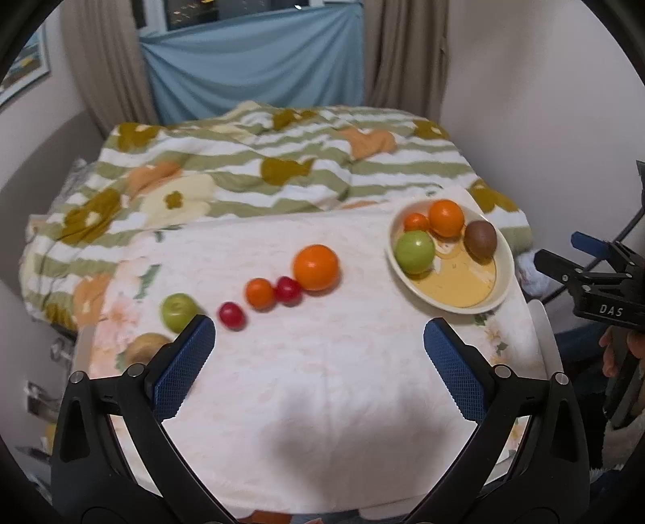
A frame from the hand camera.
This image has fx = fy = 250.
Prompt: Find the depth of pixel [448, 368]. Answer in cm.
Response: 8.1 cm

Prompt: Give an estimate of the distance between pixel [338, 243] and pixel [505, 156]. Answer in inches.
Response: 34.8 in

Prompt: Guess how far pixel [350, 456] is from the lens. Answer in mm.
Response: 181 mm

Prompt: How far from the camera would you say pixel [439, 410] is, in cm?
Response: 20.4 cm

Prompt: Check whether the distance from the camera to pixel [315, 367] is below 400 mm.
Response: yes

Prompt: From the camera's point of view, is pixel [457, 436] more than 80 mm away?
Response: yes

